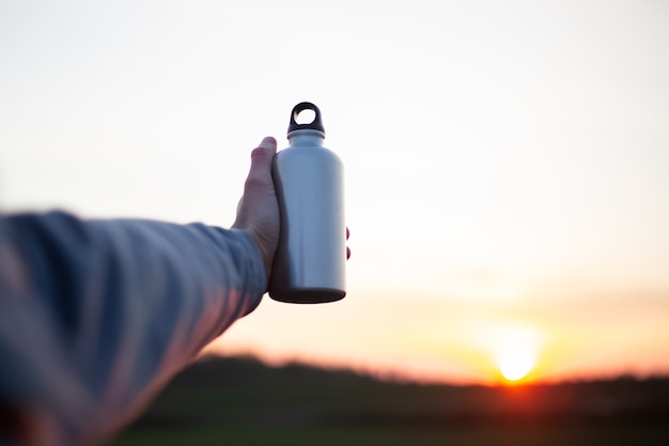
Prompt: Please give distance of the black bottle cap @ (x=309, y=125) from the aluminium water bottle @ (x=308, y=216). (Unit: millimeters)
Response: About 96 mm

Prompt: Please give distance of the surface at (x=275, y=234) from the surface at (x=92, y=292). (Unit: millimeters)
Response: About 404 mm

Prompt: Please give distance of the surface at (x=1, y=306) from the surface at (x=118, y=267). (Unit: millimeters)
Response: About 85 mm

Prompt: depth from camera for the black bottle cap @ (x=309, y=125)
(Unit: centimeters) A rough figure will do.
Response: About 106 cm

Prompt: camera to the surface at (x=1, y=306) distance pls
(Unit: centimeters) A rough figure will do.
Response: About 58 cm

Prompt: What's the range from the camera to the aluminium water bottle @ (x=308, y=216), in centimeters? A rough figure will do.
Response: About 103 cm

